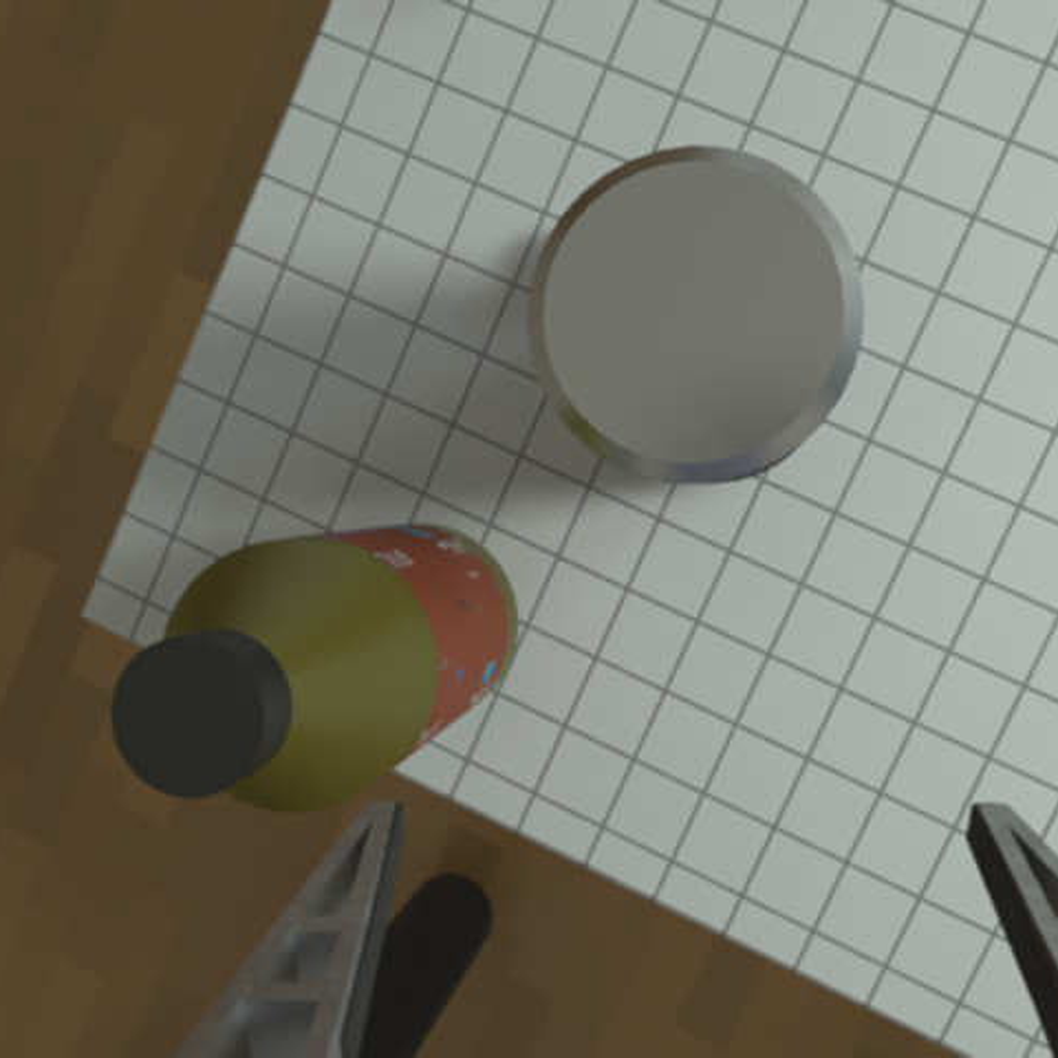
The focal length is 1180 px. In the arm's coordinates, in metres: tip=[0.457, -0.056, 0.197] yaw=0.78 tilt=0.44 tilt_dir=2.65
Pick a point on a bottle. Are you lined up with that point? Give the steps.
Bottle: pixel (316, 664)
Spot straight below the gripper: (732, 620)
Error right in the image ~ -0.079 m
Error up in the image ~ 0.005 m, after correcting for the viewing angle (in raw pixels, the point is below the landing spot)
Image right, in the arm's axes = (cos(yaw), sin(yaw)) = (cos(0.78), sin(0.78)) = (0.711, 0.703)
Image up, in the arm's axes = (-sin(yaw), cos(yaw)) = (-0.703, 0.711)
Move = error right * image right + error up * image up = -0.079 * (0.711, 0.703) + 0.005 * (-0.703, 0.711) = (-0.060, -0.052) m
Goal = tip + move = (0.457, -0.056) + (-0.060, -0.052) = (0.397, -0.108) m
Length of the move = sqrt((-0.060)**2 + (-0.052)**2) = 0.079 m
Lined up (within 0.02 m)? 0.079 >= 0.02, so no
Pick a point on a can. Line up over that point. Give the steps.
Can: pixel (695, 316)
Spot straight below the gripper: (732, 620)
Error right in the image ~ -0.004 m
Error up in the image ~ 0.073 m
Image right, in the arm's axes = (cos(yaw), sin(yaw)) = (cos(0.78), sin(0.78)) = (0.711, 0.703)
Image up, in the arm's axes = (-sin(yaw), cos(yaw)) = (-0.703, 0.711)
Move = error right * image right + error up * image up = -0.004 * (0.711, 0.703) + 0.073 * (-0.703, 0.711) = (-0.054, 0.049) m
Goal = tip + move = (0.457, -0.056) + (-0.054, 0.049) = (0.403, -0.007) m
Length of the move = sqrt((-0.054)**2 + 0.049**2) = 0.073 m
Already lined up (within 0.02 m)? 0.073 >= 0.02, so no
